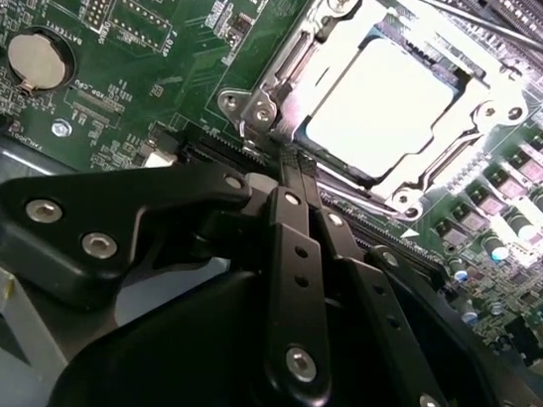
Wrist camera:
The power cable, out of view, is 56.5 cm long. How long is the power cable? 56.5 cm
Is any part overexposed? Yes, the bright processor area
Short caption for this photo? Black gripper over a green motherboard
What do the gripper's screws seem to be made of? They seem to be made of silvery metal.
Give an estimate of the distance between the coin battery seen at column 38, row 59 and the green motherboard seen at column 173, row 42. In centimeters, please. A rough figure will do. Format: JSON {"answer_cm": 5}
